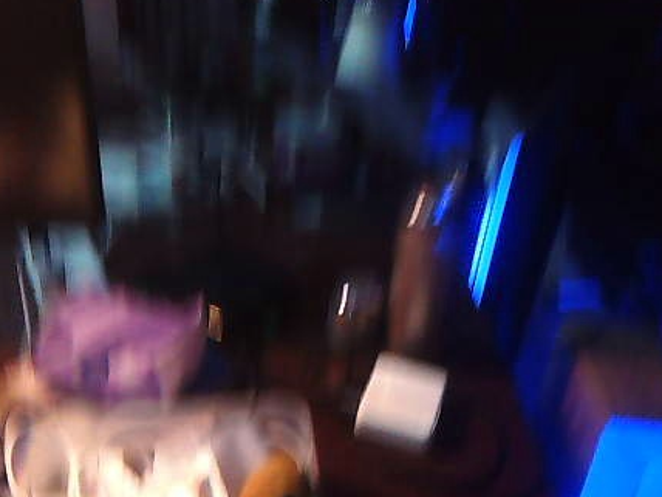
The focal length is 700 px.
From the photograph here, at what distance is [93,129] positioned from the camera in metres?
0.67

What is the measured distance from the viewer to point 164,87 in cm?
127.6

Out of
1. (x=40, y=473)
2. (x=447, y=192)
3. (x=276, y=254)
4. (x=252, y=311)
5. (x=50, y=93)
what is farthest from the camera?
(x=276, y=254)

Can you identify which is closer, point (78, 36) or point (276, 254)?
point (78, 36)

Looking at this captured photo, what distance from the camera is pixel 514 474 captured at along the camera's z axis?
0.68 m

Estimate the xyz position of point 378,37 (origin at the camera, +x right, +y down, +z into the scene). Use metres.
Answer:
(0.086, -0.386, 1.272)

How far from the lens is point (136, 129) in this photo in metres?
1.18

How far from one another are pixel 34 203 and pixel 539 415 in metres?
0.64

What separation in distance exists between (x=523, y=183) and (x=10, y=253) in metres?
0.69

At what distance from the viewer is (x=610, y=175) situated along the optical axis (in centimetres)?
204.7

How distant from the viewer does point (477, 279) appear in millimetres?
1090

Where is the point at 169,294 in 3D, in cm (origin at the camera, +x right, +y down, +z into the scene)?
(-18.9, 5.4, 83.9)

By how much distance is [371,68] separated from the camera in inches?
47.01

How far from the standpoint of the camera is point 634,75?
2.35 m

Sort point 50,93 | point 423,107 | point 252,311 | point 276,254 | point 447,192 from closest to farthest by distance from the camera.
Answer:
1. point 50,93
2. point 447,192
3. point 252,311
4. point 276,254
5. point 423,107

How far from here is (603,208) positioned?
1.90 meters

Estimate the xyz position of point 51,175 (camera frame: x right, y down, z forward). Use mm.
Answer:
(-266, -70, 688)

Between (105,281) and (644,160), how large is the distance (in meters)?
1.88

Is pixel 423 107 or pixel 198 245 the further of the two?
pixel 423 107

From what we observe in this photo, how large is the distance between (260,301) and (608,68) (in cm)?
197.1

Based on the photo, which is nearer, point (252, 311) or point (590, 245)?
point (252, 311)

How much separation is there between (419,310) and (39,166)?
407 millimetres

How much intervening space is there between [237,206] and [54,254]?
0.890 ft
